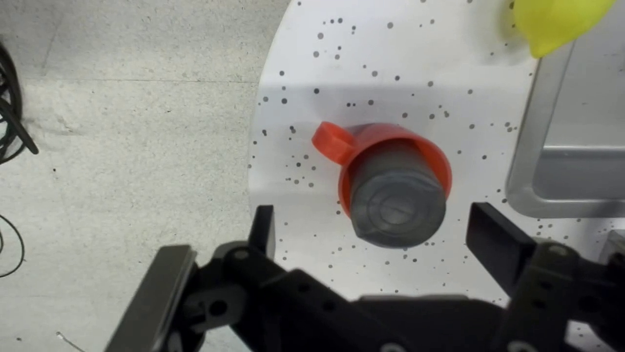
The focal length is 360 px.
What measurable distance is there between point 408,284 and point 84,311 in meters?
1.100

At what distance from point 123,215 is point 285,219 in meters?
0.801

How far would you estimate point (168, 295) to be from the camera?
0.089m

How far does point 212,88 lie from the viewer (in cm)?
76.3

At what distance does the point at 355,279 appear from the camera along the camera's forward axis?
0.866 feet

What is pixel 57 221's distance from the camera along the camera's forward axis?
0.907m

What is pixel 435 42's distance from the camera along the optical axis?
193mm

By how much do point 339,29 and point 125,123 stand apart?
2.441 ft

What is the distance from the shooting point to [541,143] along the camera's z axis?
0.699 ft

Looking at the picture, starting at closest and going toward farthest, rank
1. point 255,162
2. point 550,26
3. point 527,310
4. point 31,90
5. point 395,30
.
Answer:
point 527,310
point 550,26
point 395,30
point 255,162
point 31,90

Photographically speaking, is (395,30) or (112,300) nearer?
(395,30)

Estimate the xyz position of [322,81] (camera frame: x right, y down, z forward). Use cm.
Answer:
(0.6, -5.3, 20.2)

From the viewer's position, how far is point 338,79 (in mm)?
201

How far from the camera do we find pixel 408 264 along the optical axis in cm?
25.9

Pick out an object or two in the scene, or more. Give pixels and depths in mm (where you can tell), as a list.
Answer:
- red cup (373, 132)
- yellow-green lemon-shaped ball (556, 22): 157 mm

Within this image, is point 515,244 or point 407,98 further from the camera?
point 407,98

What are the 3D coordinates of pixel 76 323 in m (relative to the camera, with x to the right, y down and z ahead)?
(-0.692, 0.433, 1.053)

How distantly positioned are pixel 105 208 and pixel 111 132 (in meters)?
0.206
